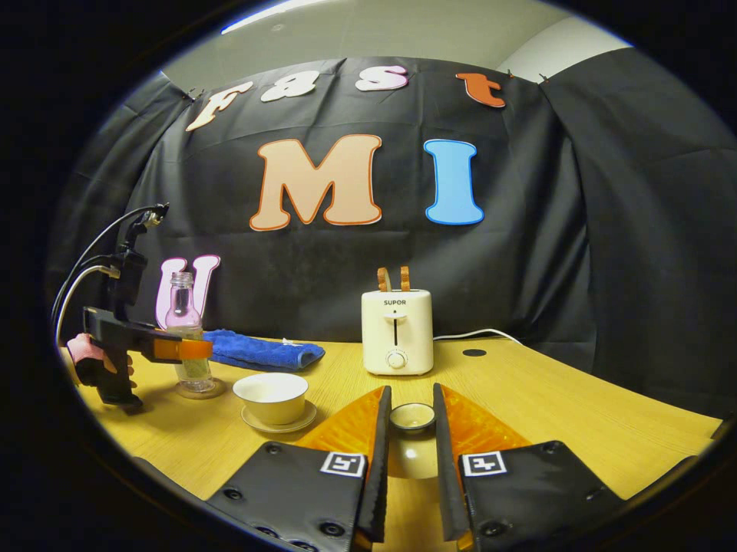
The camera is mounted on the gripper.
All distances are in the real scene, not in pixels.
distance from the spot at pixel (559, 299) to the spot at pixel (621, 241) is roughly 28.2 centimetres
The range from the camera to the spot at pixel (546, 387) is 27.3 centimetres.
The camera's distance to the spot at pixel (443, 123) is greater than its distance to the spot at pixel (621, 241) by 28.7 centimetres.
The estimated depth of the spot at pixel (513, 209) from the camera is 61.0 centimetres.
The range offset of the spot at pixel (249, 153) beyond the spot at pixel (559, 299) is 12.6 centimetres.
